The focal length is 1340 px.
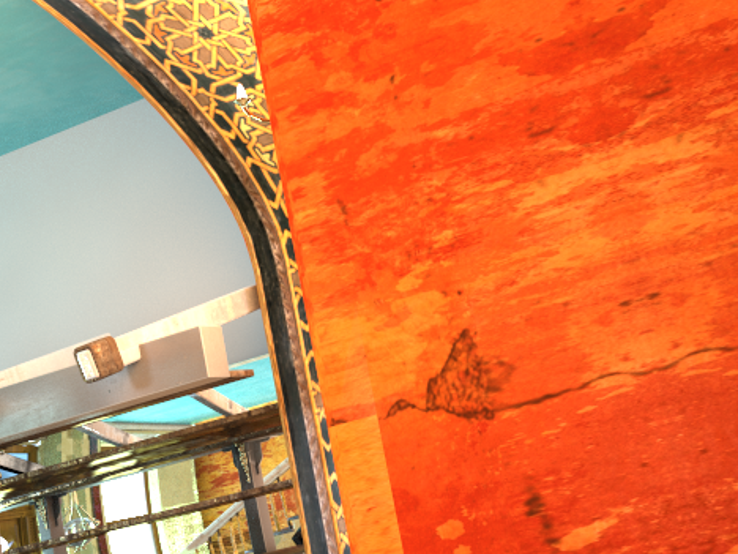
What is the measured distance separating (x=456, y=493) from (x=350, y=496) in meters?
0.19

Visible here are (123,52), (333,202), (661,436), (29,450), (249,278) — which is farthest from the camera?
(29,450)

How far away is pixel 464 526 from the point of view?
2013mm

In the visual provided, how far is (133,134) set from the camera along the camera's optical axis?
9005 mm

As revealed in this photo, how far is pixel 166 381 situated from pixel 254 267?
1.11m

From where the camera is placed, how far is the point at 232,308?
7612 millimetres

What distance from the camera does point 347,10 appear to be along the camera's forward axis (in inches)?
85.5

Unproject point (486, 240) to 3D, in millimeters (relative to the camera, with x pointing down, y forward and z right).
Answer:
(-54, 2016, 177)

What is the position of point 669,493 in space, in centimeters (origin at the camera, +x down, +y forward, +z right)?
(30, 184, 43)

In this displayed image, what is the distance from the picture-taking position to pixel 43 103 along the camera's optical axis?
28.7 feet

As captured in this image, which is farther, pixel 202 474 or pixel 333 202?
pixel 202 474

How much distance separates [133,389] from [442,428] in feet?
16.5

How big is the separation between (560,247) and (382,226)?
31 cm

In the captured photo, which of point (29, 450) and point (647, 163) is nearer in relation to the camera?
point (647, 163)

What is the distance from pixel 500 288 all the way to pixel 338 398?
1.09 ft

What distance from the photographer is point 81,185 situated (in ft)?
30.2

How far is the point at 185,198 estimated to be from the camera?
8.75 m

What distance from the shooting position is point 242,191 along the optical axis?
299 inches

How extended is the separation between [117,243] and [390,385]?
7134mm

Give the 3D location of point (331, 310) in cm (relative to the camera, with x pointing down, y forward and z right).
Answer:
(5, 216, -5)

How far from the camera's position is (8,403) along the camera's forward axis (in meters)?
7.35

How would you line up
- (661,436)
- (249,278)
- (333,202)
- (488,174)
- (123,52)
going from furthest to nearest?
(249,278) → (123,52) → (333,202) → (488,174) → (661,436)

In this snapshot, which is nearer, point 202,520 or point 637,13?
point 637,13
